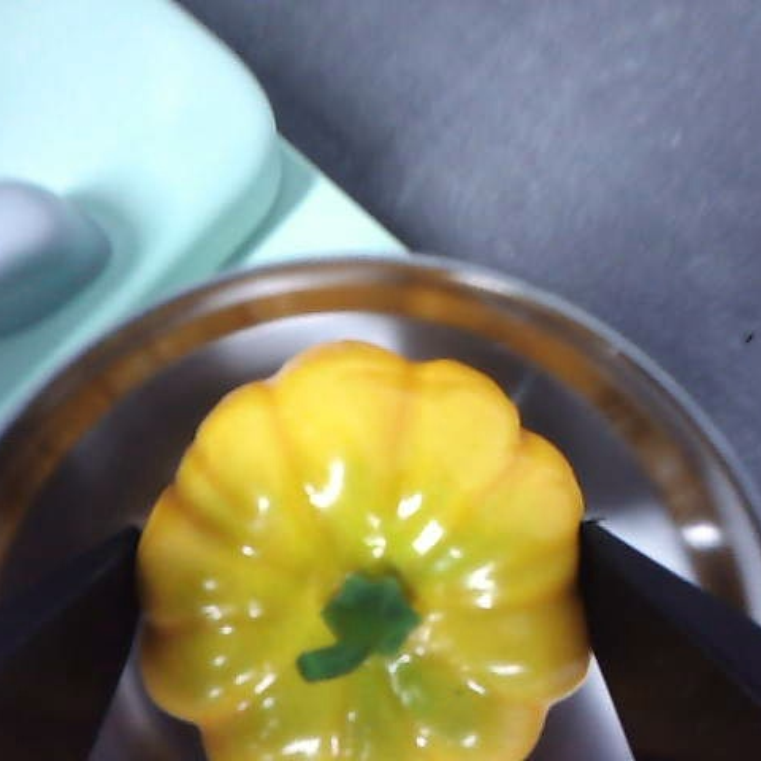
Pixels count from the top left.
[request] Please report the left/right offset of the pumpkin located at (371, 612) from the gripper. I need it in centimetres.
[reply] 0.1 cm right.
